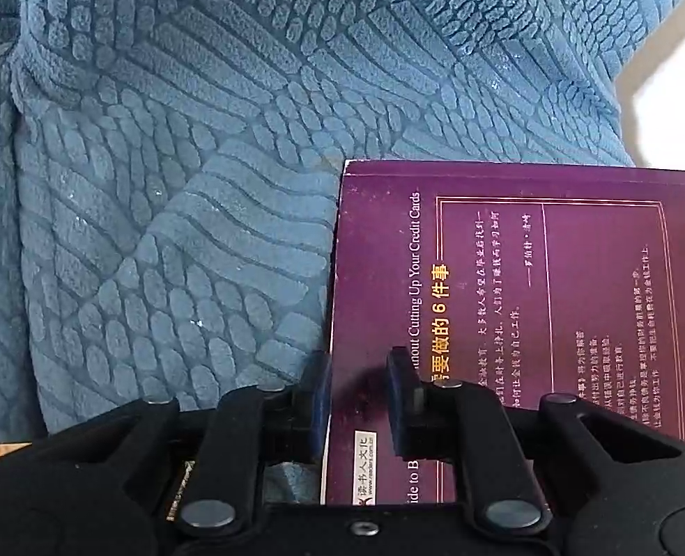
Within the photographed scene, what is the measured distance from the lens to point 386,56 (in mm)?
226

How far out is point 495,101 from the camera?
25.3 centimetres

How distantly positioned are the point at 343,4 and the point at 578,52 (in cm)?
15.2

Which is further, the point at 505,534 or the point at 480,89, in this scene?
the point at 480,89

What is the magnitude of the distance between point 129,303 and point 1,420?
0.059 meters

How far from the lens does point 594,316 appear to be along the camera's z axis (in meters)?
0.162

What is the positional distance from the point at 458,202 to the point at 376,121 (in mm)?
57

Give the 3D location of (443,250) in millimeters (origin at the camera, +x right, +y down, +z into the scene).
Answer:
(36, -10, 185)

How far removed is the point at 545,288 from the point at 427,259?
43 mm

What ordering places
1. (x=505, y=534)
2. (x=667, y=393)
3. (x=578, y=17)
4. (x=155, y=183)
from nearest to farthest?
1. (x=505, y=534)
2. (x=667, y=393)
3. (x=155, y=183)
4. (x=578, y=17)

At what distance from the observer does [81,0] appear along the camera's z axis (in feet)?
0.488

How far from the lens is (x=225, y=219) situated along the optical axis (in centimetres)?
18.1

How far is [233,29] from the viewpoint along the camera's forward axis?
0.620 feet

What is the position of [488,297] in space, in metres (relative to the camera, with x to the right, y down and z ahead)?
(0.050, 0.007, 0.173)

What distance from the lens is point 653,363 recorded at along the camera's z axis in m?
0.153

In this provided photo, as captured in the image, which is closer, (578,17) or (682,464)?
(682,464)

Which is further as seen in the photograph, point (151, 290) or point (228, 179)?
point (228, 179)

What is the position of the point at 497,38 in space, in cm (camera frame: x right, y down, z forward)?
(8.1, -12.4, 24.2)

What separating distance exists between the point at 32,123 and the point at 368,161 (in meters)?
0.136

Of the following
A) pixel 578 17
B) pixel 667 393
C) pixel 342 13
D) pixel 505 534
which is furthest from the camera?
pixel 578 17

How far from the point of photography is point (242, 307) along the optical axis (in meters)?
0.171

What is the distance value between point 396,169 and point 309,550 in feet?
0.547

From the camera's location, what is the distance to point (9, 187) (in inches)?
6.21
